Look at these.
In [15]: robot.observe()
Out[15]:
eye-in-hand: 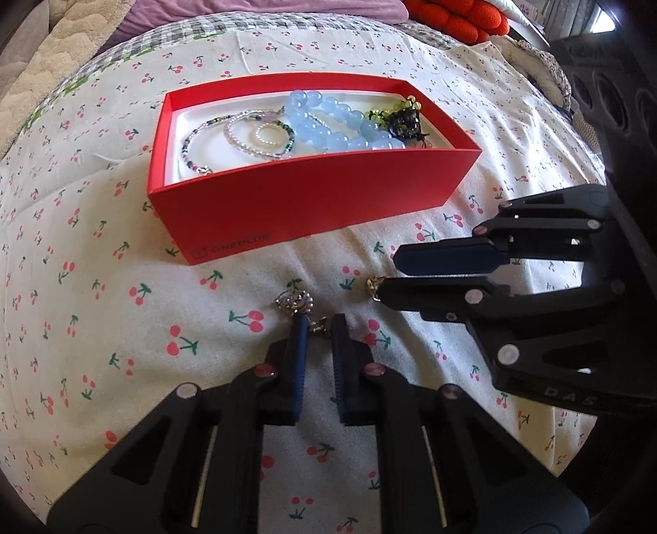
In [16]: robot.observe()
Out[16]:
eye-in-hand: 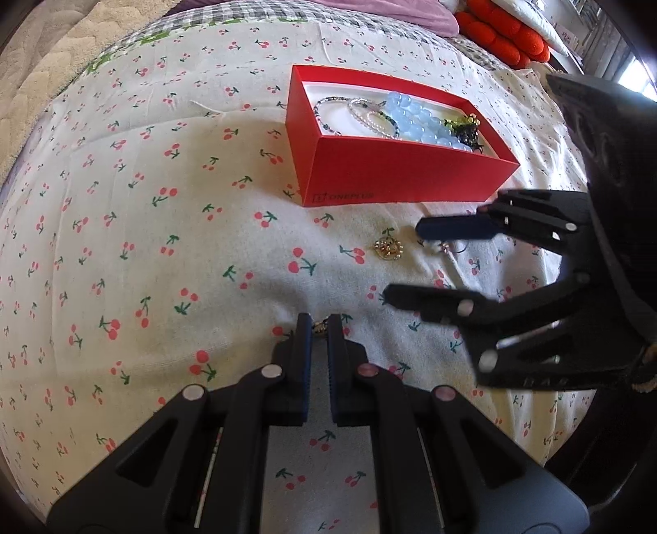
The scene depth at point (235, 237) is 5.2 inches.
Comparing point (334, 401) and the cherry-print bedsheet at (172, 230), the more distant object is the cherry-print bedsheet at (172, 230).
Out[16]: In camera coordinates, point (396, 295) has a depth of 5.2 inches.
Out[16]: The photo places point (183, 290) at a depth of 4.7 inches.
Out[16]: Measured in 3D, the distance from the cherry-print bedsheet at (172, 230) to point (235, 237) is 1.6 inches.
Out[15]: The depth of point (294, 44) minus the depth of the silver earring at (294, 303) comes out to 4.7 inches.
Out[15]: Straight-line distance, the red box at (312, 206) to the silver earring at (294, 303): 1.9 inches.
